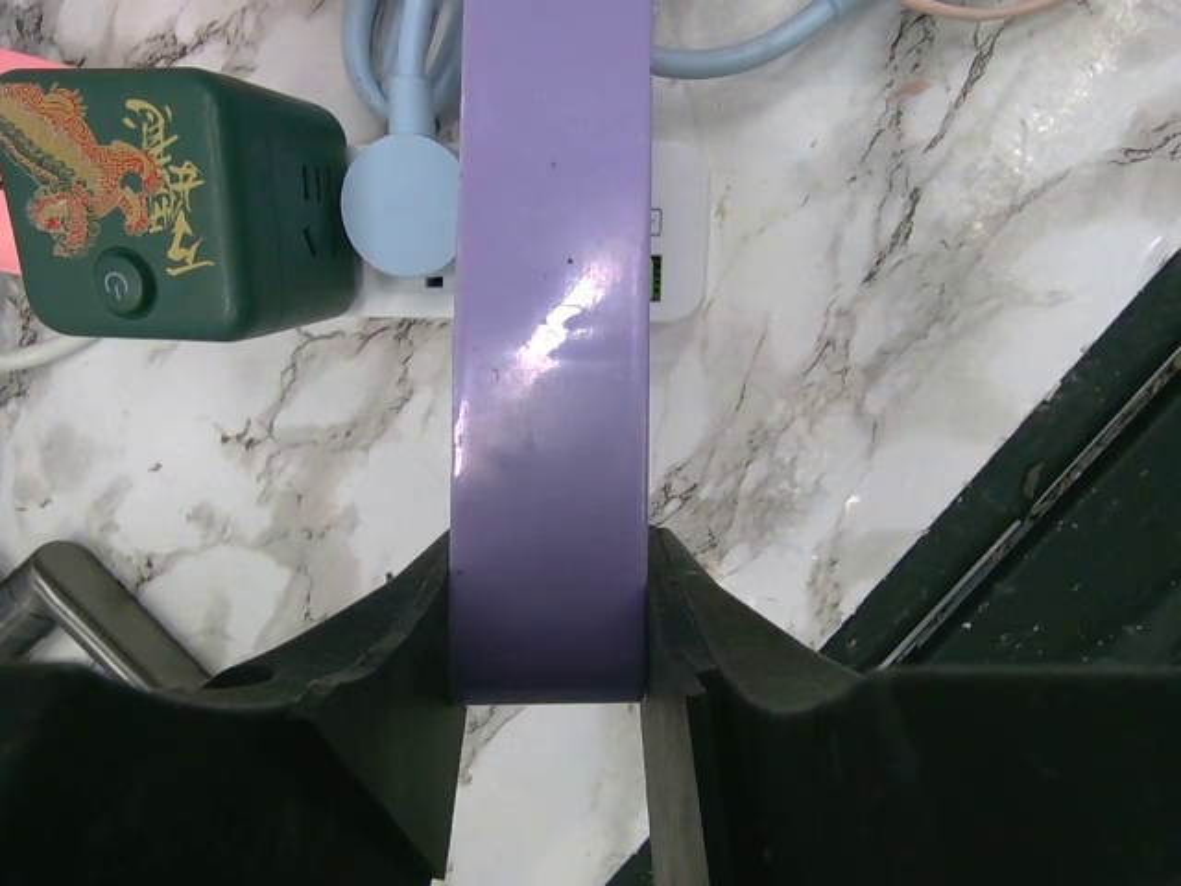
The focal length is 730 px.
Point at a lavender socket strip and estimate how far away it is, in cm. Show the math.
Position in the image: (552, 335)
Edge pixels: (453, 351), (648, 353)
Apparent span = √((648 − 453)² + (353 − 351)²) = 195 px
Physical span ≈ 3.1 cm
Depth = focal length × physical span / apparent span = 730 × 3.1 / 195 = 11.6 cm
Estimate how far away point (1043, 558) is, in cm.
23.8
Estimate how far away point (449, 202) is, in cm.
18.5
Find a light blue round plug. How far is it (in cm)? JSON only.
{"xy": [401, 194], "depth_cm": 18.6}
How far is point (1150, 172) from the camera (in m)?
0.204
